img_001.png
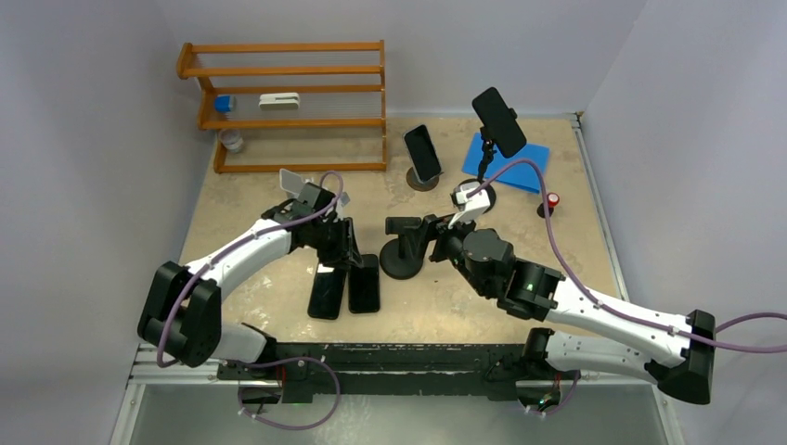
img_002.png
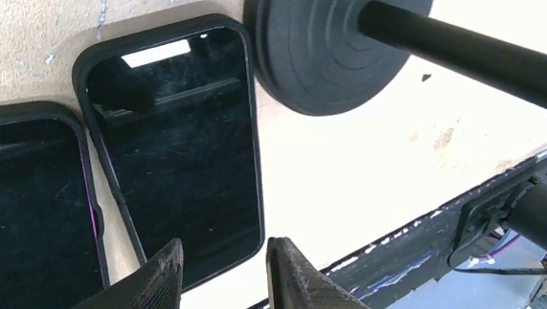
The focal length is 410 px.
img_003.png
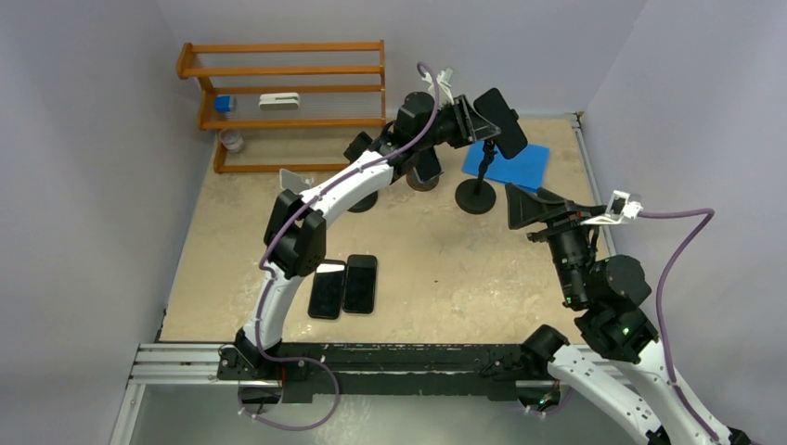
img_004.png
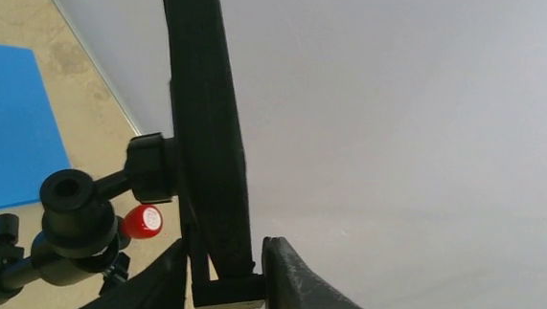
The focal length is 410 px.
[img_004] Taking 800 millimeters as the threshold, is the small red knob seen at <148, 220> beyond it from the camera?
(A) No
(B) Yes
A

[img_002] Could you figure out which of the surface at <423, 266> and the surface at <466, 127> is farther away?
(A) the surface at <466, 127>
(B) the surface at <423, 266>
B

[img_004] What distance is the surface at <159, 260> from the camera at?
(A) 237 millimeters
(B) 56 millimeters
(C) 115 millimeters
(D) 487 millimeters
C

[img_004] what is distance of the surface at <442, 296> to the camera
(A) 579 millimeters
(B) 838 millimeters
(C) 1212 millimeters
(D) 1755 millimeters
A

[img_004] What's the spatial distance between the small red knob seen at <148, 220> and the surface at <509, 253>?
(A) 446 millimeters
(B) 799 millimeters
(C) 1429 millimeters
A

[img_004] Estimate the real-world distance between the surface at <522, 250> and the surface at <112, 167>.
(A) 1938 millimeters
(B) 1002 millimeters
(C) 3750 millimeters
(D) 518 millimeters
D

